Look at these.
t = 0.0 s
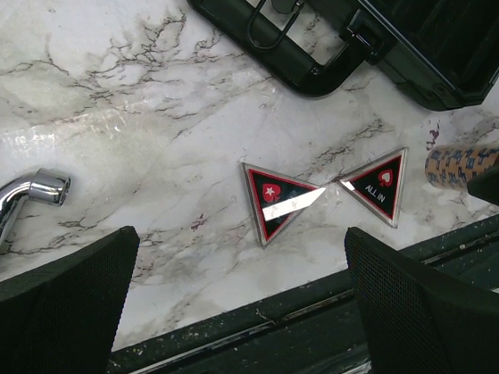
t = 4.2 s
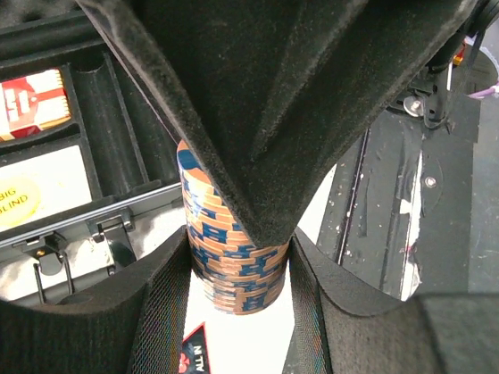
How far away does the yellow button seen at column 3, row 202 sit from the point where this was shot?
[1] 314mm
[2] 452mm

1

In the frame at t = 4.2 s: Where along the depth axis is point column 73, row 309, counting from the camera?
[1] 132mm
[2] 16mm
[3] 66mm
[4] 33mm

3

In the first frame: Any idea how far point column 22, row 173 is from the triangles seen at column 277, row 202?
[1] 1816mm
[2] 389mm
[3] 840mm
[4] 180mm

4

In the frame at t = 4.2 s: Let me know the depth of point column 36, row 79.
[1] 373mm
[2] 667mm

1

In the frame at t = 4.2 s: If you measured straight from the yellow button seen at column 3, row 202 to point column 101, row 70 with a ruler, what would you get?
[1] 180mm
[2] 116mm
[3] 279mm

1

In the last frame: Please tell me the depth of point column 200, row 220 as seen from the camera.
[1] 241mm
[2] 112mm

2

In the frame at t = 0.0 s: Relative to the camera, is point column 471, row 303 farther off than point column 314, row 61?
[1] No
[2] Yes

1

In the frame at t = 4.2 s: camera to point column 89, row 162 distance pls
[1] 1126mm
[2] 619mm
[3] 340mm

3

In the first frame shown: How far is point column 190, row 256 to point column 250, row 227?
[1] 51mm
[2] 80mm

1

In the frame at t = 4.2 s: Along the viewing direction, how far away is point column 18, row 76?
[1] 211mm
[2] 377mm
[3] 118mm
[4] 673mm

2

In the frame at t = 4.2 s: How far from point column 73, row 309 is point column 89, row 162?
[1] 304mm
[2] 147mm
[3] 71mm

1

